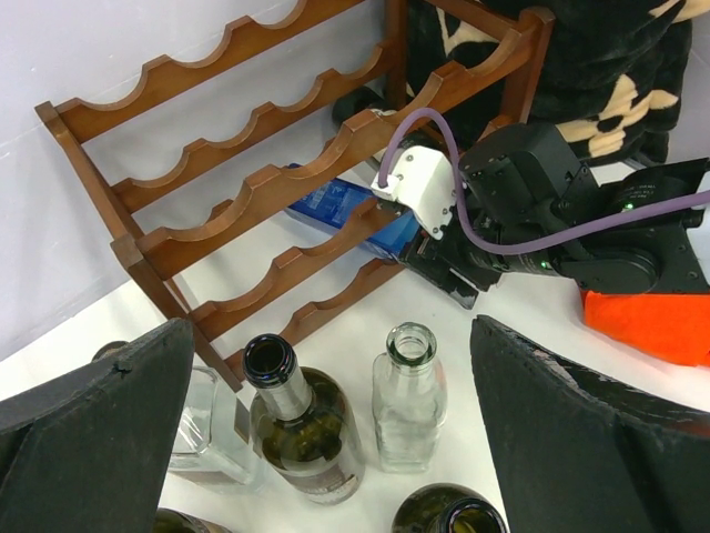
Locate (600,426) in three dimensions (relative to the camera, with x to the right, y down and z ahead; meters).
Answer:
(0.039, 0.026, 0.077)

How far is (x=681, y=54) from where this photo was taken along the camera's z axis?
1.865 ft

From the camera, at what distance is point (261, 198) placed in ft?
1.222

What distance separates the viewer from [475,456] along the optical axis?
489mm

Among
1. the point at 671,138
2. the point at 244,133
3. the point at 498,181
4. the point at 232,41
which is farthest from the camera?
the point at 671,138

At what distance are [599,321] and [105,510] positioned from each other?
544 mm

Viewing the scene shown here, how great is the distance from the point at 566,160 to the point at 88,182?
0.373 meters

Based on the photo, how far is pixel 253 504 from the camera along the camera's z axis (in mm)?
476

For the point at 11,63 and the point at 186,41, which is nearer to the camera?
the point at 11,63

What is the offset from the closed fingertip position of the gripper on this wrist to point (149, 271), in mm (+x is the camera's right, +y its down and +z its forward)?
(-140, -15, 187)

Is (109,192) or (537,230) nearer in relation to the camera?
(537,230)

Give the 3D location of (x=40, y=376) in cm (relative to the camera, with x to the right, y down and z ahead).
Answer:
(-38.7, 13.6, 56.9)

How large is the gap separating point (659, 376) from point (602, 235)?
30.0cm

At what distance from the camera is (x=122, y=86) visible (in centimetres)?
49.1

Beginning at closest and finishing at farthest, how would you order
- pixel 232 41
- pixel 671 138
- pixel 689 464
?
pixel 689 464
pixel 232 41
pixel 671 138

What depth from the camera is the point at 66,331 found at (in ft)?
1.975

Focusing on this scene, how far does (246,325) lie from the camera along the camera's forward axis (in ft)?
1.928

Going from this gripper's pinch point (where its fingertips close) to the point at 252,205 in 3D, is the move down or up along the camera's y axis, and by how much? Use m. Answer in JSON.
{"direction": "up", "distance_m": 0.066}

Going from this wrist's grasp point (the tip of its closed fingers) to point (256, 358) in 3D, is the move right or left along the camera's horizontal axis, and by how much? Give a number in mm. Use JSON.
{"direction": "left", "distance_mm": 45}

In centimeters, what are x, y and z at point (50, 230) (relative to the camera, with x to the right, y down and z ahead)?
(-35.3, -4.2, 53.7)

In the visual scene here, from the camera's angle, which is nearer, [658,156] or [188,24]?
[188,24]

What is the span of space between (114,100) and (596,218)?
47.1 cm

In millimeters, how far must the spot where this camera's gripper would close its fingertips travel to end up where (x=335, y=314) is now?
436

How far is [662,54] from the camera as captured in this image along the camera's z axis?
21.77 inches

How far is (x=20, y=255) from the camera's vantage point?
53.2cm

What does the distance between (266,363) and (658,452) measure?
213mm

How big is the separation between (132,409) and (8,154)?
0.485 m
